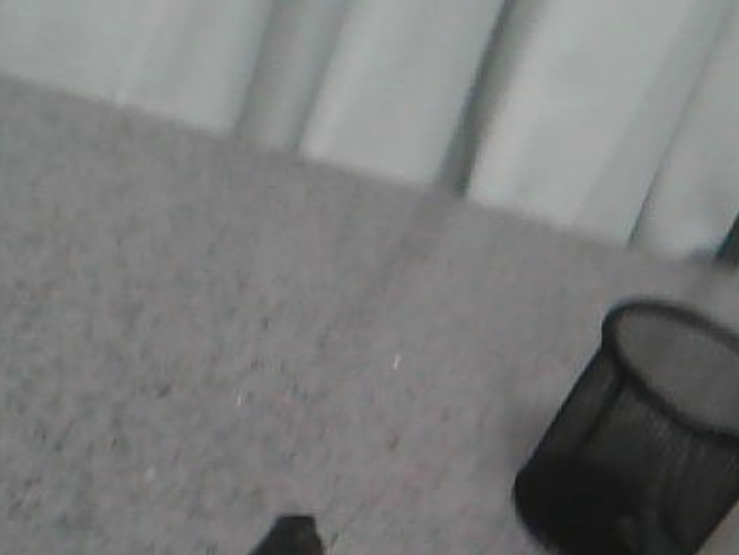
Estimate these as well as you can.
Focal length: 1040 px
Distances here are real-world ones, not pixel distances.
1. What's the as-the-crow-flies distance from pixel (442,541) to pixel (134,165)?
261 mm
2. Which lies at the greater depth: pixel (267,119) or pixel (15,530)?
Pixel (267,119)
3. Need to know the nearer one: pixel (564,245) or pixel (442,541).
Pixel (442,541)
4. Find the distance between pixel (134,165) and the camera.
550 mm
